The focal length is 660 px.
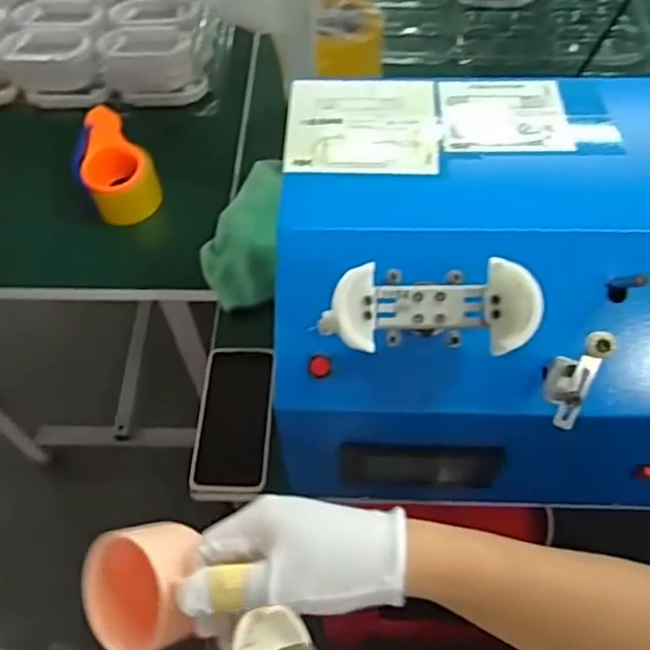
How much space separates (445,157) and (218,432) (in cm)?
37.6

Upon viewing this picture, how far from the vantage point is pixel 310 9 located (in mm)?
697

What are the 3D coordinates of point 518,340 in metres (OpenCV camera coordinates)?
(0.121, 0.010, 0.414)

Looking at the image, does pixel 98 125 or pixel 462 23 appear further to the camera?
pixel 462 23

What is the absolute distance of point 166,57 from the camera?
0.98 m

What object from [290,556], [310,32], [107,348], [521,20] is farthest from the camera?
[107,348]

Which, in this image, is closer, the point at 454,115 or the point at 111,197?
the point at 454,115

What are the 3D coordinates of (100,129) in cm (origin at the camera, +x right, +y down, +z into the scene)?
(-30.0, -26.3, 88.3)

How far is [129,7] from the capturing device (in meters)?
1.04

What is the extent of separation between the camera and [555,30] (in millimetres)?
1080

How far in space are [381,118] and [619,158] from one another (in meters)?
0.20

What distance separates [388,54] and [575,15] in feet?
1.08

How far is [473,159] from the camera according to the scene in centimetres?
55.2

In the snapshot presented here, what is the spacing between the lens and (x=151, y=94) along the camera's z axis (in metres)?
1.02

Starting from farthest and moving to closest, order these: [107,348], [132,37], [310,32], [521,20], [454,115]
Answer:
[107,348] → [521,20] → [132,37] → [310,32] → [454,115]

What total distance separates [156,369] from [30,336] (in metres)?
0.57

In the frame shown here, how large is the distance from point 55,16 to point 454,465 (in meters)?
0.92

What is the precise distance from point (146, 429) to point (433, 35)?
3.030 feet

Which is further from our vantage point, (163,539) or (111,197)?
(111,197)

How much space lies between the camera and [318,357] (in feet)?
1.66

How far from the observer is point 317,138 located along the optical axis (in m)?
0.56

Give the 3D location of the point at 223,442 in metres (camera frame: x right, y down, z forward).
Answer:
(-0.110, 0.126, 0.711)

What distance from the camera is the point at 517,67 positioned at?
1.07 meters
